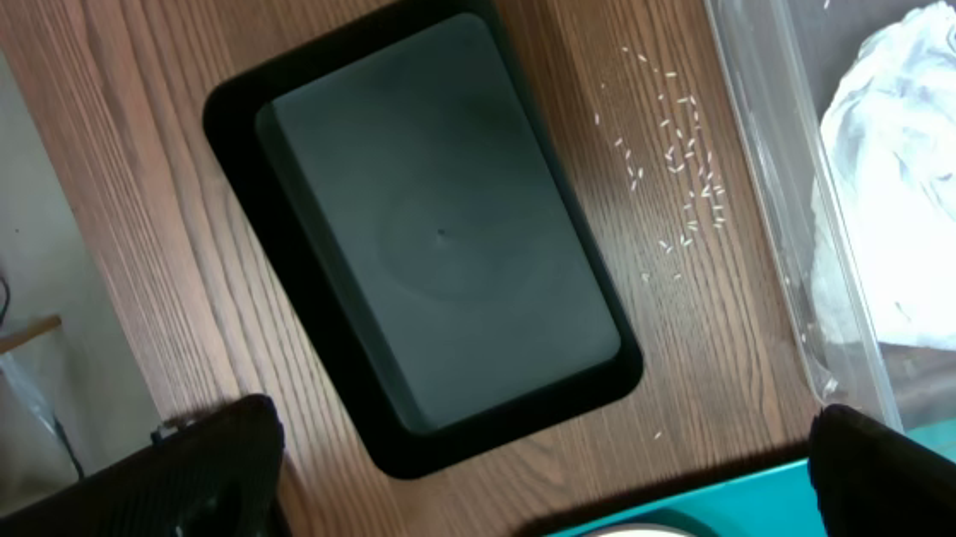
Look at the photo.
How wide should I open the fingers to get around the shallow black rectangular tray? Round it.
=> 19 centimetres, roughly.
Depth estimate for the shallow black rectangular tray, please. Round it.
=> About 38 centimetres.
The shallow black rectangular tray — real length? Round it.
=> It measures roughly 29 centimetres.
